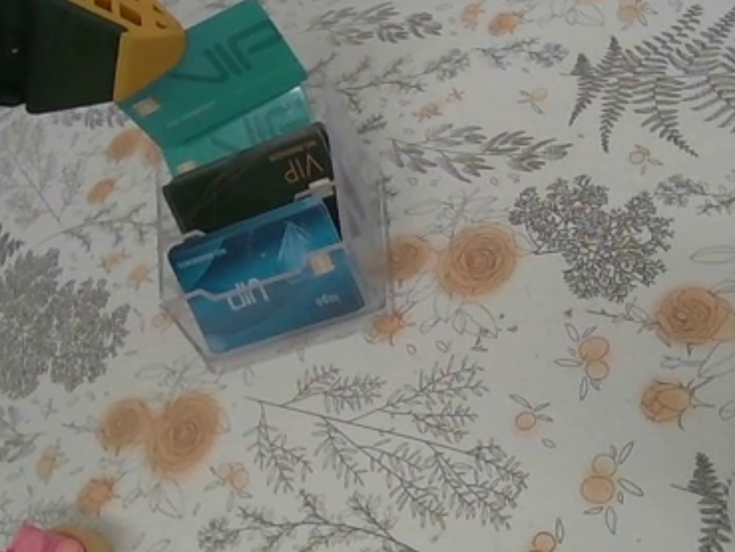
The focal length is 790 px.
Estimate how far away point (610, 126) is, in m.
0.393
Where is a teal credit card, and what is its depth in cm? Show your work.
Location: (240, 64)
Edge pixels: (131, 119), (282, 38)
Span in the image = sqrt((282 - 131)**2 + (119 - 38)**2) = 171 px
Real span ~ 8.4 cm
Distance = focal length * real span / span in the image = 790 * 8.4 / 171 = 38.8 cm
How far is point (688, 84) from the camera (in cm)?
38.8
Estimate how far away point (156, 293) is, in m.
0.457
